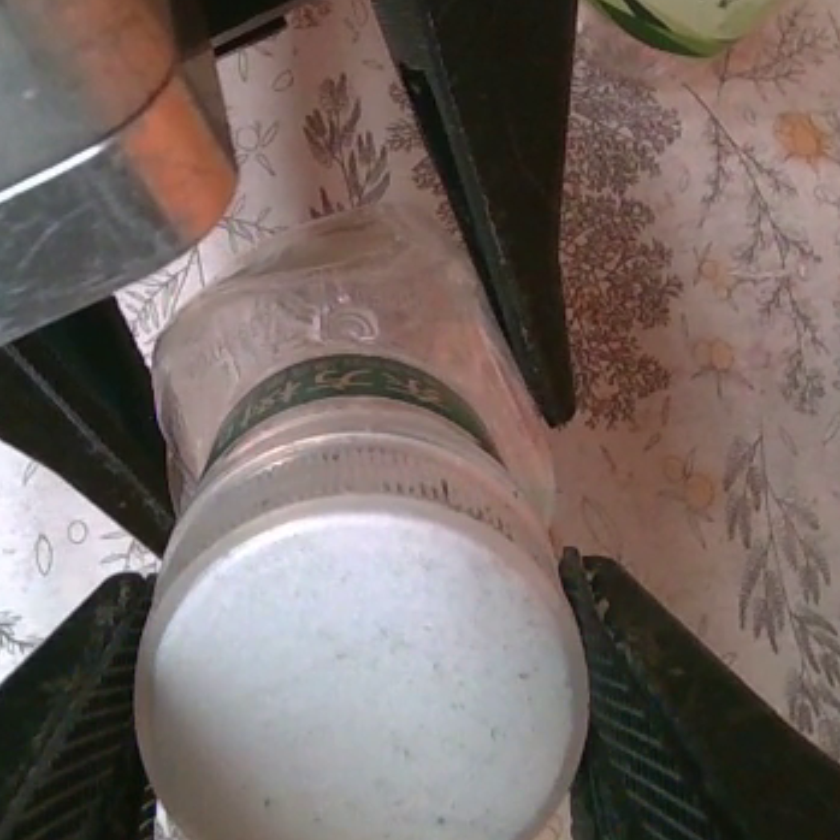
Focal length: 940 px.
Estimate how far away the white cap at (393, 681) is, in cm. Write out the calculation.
Actual size ≈ 3.7 cm
Edge pixels: (138, 681), (586, 681)
Apparent size = 586 - 138 = 448 px
Depth = focal length · actual size / apparent size = 940 · 3.7 / 448 = 7.8 cm
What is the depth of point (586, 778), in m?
0.085
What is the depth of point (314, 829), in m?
0.078
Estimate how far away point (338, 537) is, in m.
0.075
